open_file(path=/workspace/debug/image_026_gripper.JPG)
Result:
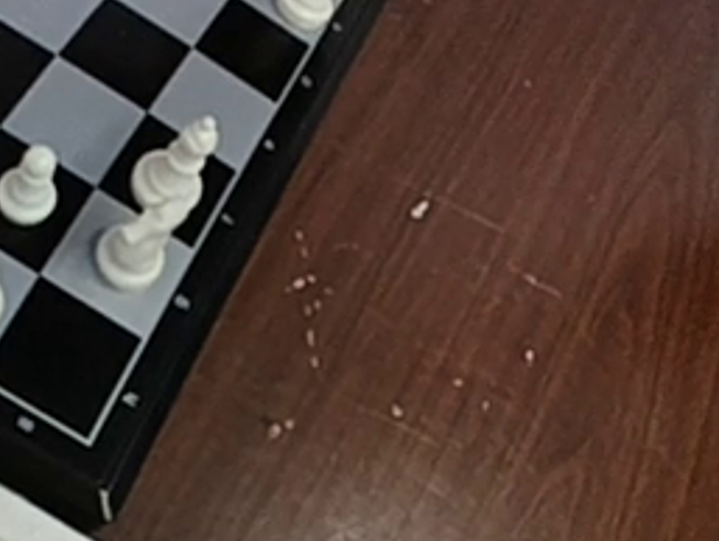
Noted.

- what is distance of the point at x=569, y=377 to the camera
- It's 13.3 inches away.
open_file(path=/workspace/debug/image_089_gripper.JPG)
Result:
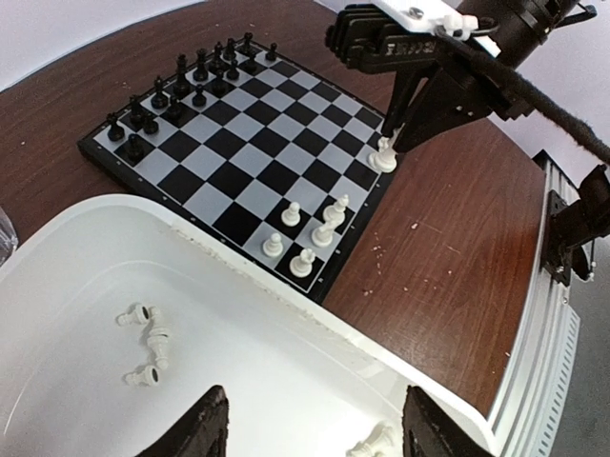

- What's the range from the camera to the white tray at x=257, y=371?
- It's roughly 8.9 inches from the lens.
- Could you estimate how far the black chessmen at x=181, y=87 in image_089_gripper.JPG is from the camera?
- That's 12.2 inches.
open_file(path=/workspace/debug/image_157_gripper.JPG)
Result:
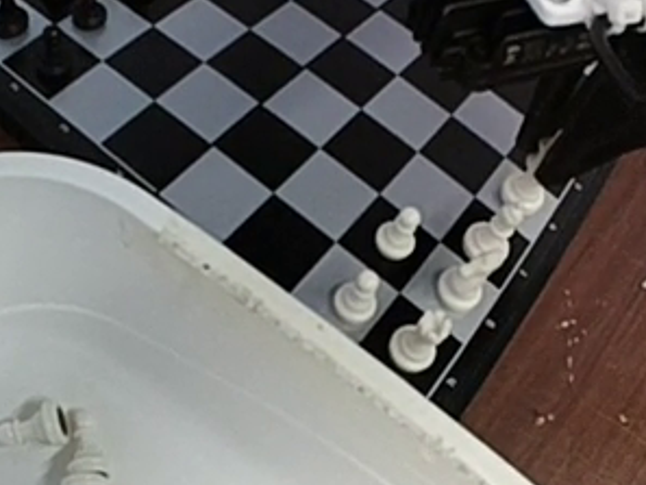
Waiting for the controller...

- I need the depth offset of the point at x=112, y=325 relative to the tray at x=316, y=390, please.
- 1.6 inches farther.
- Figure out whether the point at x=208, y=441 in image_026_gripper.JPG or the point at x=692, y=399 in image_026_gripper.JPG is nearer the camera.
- It's the point at x=208, y=441 in image_026_gripper.JPG.
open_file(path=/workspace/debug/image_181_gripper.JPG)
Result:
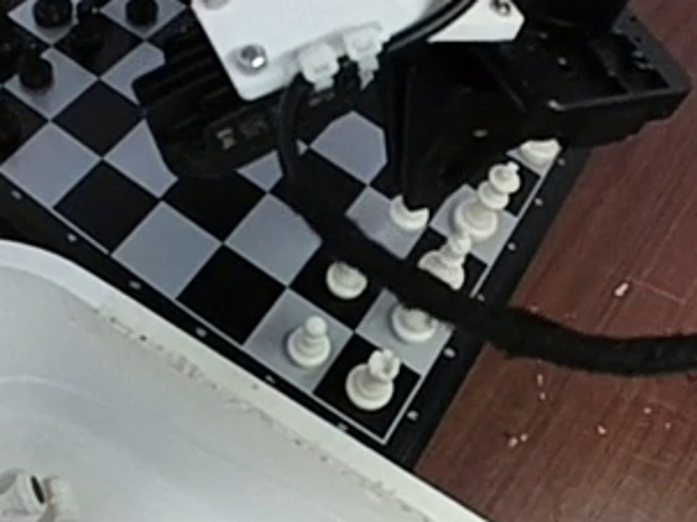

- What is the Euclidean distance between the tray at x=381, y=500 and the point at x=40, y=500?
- I'd say 4.9 inches.
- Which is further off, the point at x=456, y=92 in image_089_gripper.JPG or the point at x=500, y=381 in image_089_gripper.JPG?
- I think the point at x=500, y=381 in image_089_gripper.JPG.
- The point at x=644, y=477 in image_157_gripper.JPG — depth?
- Close to 11.3 inches.
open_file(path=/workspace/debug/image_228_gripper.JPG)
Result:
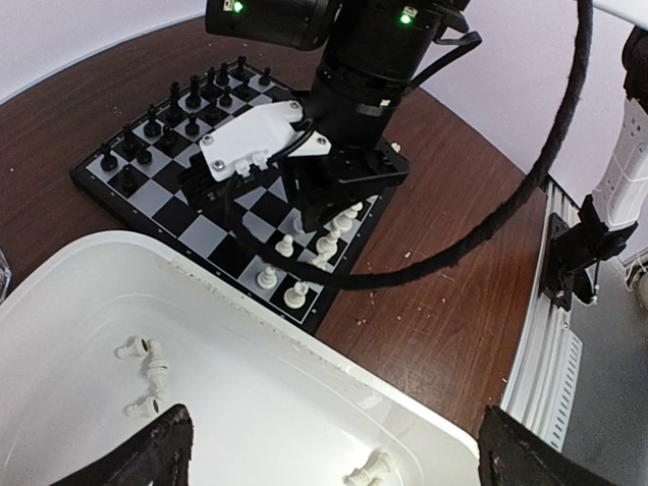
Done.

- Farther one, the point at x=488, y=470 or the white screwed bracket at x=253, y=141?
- The white screwed bracket at x=253, y=141, by depth.
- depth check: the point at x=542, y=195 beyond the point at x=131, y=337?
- Yes.
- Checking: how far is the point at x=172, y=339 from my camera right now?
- About 9.6 inches from the camera.
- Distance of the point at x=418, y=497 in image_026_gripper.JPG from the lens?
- Looks like 11.1 inches.
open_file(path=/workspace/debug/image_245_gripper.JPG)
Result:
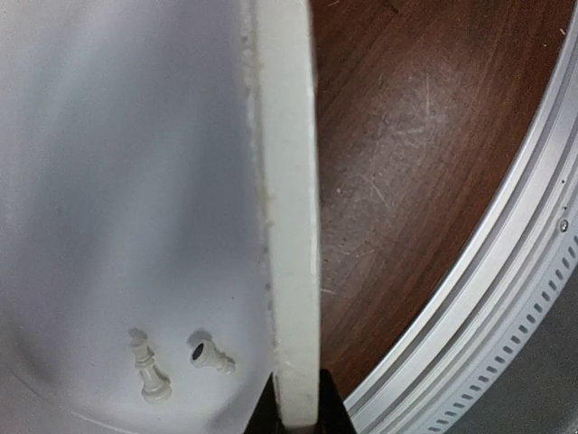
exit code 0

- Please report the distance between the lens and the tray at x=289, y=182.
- It's 1.9 inches away.
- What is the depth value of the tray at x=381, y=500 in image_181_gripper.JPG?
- I'd say 8.3 inches.
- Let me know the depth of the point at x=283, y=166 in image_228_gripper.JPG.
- About 10.6 inches from the camera.
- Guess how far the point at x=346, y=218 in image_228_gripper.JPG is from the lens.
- About 12.9 inches.
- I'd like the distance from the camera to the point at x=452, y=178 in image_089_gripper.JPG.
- Roughly 15.8 inches.
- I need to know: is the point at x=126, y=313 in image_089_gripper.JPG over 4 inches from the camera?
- Yes.
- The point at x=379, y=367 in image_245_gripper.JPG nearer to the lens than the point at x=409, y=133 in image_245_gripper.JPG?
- No.
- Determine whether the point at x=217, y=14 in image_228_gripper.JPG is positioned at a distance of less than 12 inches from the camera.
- Yes.
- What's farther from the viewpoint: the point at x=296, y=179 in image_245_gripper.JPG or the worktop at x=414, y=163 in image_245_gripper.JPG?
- The worktop at x=414, y=163 in image_245_gripper.JPG is the more distant one.
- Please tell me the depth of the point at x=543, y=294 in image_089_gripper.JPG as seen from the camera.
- Estimated at 14.1 inches.
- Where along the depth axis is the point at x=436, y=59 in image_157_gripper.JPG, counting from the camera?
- Approximately 7.4 inches.
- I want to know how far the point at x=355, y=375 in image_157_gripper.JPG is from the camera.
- About 7.4 inches from the camera.
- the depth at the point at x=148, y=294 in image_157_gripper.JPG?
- Looks like 8.5 inches.
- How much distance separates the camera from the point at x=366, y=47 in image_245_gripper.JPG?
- The depth is 5.5 inches.
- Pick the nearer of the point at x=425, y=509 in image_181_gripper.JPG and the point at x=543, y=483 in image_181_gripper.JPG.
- It looks like the point at x=425, y=509 in image_181_gripper.JPG is nearer.
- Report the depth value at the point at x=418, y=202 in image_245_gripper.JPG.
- About 6.5 inches from the camera.
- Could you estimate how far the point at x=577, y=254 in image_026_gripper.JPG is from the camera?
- Around 14.5 inches.
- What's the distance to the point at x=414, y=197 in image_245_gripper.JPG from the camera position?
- It's roughly 6.4 inches from the lens.
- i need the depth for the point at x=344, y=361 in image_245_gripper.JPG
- Roughly 7.4 inches.
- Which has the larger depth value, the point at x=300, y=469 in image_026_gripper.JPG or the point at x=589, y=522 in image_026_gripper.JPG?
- My answer is the point at x=589, y=522 in image_026_gripper.JPG.
